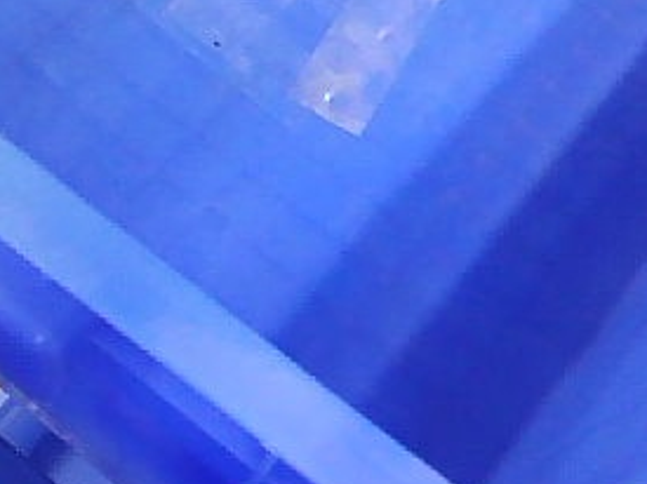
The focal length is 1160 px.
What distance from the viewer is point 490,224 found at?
407 mm

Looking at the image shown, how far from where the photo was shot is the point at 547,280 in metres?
0.401

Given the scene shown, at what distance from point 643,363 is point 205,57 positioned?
0.191 meters

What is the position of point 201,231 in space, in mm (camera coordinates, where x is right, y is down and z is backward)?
(-40, -4, -379)

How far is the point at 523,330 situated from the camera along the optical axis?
39.0 cm

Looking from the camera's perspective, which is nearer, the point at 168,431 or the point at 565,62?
the point at 168,431

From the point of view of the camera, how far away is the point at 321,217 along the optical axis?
392 millimetres

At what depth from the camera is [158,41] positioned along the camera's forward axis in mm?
409

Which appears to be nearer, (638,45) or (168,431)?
(168,431)

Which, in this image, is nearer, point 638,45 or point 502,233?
point 502,233

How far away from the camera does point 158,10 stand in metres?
0.415

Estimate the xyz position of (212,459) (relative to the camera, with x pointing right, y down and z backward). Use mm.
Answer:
(-21, 41, -216)

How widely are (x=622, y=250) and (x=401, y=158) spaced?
0.083m

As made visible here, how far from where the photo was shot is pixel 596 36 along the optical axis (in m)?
0.458

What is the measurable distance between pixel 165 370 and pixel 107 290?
1.7cm

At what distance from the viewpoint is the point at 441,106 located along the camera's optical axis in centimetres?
42.6

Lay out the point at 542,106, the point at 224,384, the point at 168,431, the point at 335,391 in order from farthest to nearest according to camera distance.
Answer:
the point at 542,106 > the point at 335,391 > the point at 168,431 > the point at 224,384

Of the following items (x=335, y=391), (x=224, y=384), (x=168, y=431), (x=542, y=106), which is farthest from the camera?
(x=542, y=106)

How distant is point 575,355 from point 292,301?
0.095 m

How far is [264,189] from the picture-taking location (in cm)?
39.2

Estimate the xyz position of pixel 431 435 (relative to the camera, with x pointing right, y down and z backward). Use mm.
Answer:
(34, 61, -366)

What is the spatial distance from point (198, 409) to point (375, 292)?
18.8 centimetres
